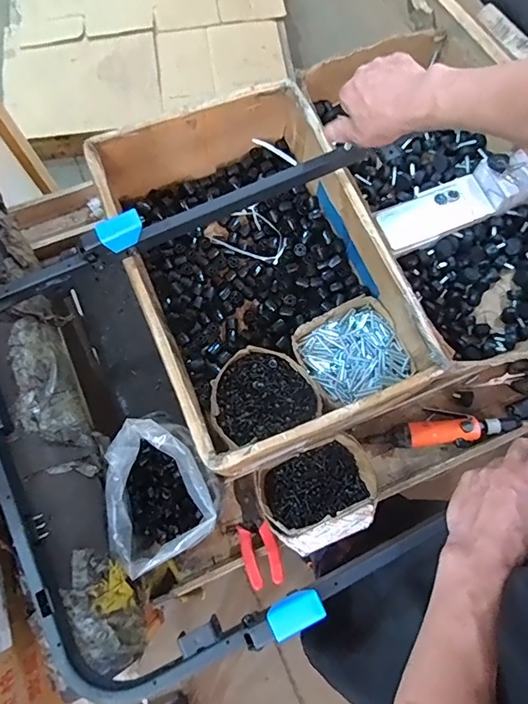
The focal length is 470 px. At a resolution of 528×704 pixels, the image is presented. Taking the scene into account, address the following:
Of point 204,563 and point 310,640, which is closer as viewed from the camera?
point 204,563

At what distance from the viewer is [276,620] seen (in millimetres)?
460

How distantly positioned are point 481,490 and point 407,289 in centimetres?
28.3

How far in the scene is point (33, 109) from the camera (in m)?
1.67

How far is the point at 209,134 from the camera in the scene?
31.19 inches

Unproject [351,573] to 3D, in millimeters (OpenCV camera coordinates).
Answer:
(94, 237, 502)

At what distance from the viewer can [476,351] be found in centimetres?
76.1

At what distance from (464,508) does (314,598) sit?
7.21 inches

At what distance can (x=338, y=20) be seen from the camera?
6.470 feet

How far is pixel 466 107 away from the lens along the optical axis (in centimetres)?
45.2

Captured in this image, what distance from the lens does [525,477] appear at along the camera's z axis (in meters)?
0.46

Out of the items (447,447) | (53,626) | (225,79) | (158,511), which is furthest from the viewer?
(225,79)

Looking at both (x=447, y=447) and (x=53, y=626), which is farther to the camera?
(x=447, y=447)

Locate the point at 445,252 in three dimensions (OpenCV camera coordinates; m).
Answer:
(0.309, -0.168, 0.793)

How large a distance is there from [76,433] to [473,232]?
0.69 meters

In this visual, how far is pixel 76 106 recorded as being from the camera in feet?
5.50

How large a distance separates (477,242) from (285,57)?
133.2 cm

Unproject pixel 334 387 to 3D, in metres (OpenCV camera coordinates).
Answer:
(0.106, 0.054, 0.702)

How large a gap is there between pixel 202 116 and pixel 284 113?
15.3 centimetres

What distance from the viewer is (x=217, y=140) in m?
0.82

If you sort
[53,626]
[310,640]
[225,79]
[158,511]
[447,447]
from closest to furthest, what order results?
1. [53,626]
2. [158,511]
3. [447,447]
4. [310,640]
5. [225,79]

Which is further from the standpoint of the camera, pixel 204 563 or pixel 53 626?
pixel 204 563

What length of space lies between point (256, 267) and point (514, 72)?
0.48m
